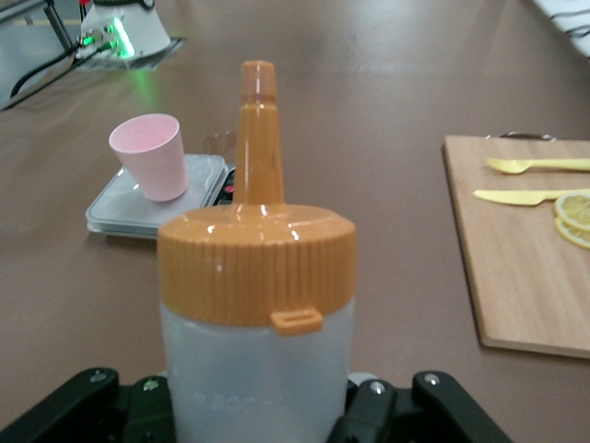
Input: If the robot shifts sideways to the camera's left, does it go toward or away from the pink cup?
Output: toward
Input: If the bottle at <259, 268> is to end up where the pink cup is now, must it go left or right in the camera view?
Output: left
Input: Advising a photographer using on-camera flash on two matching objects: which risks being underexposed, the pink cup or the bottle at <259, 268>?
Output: the pink cup
